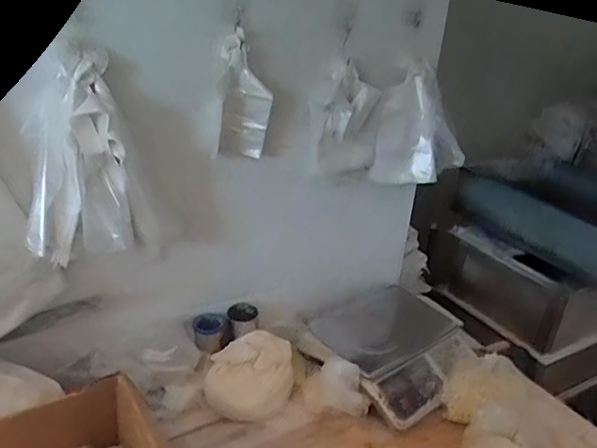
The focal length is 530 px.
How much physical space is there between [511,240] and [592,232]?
39.9 cm

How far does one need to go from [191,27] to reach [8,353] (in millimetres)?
657

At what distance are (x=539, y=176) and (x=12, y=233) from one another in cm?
197.8

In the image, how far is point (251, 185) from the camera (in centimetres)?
109.4

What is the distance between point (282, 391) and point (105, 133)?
0.658 metres

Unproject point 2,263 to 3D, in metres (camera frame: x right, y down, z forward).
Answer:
(-0.457, 0.060, 0.811)

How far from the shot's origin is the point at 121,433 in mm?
887

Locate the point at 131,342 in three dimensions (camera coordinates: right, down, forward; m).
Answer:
(-0.341, 0.241, 1.072)

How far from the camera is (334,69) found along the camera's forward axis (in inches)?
43.82

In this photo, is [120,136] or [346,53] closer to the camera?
[120,136]

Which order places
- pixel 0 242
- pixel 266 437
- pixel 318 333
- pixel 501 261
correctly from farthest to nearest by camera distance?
pixel 501 261
pixel 318 333
pixel 266 437
pixel 0 242

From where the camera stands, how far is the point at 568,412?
1.151m

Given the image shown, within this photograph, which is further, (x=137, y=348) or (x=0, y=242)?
(x=137, y=348)

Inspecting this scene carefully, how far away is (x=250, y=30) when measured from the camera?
3.114 ft

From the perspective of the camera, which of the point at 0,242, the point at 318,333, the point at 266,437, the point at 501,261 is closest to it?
the point at 0,242

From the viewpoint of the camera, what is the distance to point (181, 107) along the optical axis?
1039 millimetres

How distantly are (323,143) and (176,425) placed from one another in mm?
663

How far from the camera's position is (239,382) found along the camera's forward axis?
1.130 metres

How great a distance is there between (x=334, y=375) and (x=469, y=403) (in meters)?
0.288

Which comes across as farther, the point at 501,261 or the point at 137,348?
the point at 501,261

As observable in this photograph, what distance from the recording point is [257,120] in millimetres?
1029

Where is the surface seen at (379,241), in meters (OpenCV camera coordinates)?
(0.212, 0.046, 1.383)

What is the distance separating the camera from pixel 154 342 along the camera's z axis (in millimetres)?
1101
